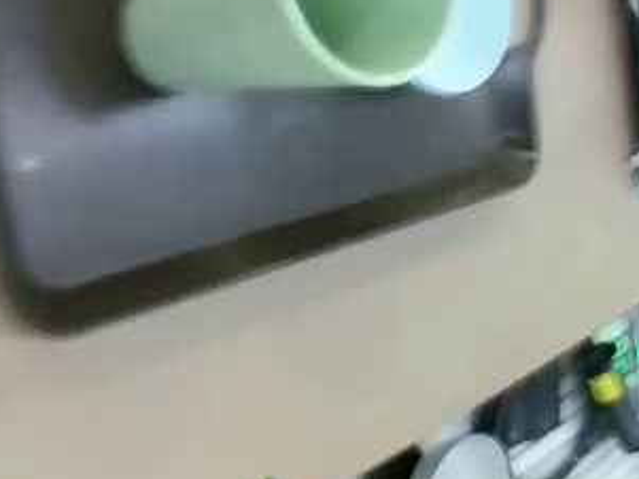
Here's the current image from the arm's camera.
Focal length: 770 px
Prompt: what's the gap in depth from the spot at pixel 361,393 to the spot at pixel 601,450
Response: 45.1 cm.

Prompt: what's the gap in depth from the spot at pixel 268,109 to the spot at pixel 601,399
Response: 45.2 cm.

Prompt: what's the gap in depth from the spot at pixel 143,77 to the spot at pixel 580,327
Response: 25.9 cm.

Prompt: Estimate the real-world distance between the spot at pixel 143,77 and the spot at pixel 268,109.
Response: 7.9 cm.

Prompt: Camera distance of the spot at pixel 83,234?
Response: 37.5 cm.

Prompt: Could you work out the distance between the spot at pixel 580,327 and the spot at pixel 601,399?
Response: 29.3 cm.

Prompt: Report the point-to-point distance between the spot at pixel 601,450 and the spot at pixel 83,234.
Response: 80.3 cm.

